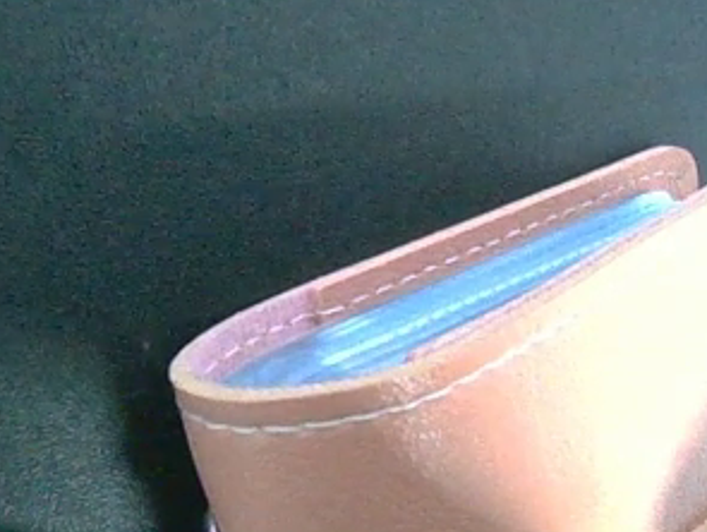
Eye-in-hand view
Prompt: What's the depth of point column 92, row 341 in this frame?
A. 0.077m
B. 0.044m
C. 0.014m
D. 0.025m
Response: A. 0.077m

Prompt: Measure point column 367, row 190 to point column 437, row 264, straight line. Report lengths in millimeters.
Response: 10mm

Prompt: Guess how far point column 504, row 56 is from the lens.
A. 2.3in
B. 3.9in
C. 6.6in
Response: B. 3.9in

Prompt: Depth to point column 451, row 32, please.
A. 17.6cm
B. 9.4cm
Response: B. 9.4cm

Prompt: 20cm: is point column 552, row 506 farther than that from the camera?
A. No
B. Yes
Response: A. No

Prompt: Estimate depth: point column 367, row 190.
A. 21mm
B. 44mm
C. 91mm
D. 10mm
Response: C. 91mm

